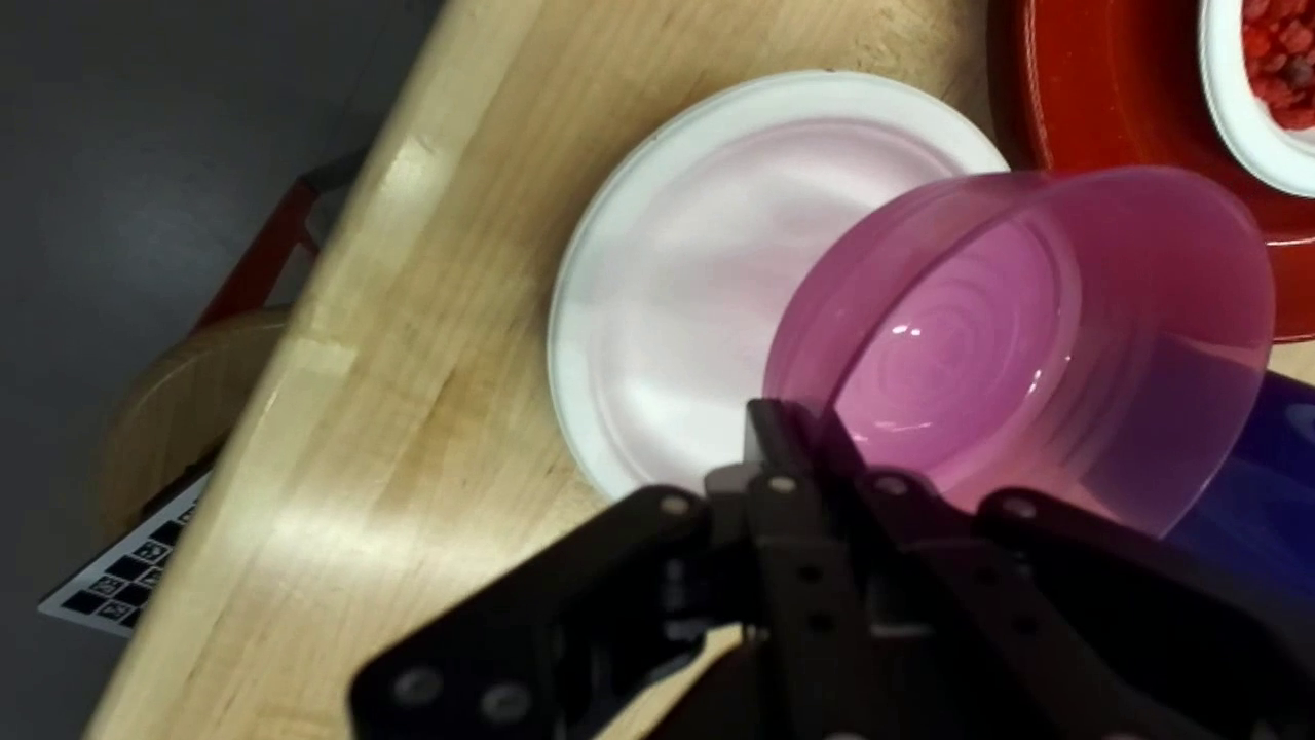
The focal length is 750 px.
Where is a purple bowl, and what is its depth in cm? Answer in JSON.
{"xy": [956, 348], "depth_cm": 20.4}
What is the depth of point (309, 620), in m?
0.256
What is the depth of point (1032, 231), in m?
0.185
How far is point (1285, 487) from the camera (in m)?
0.202
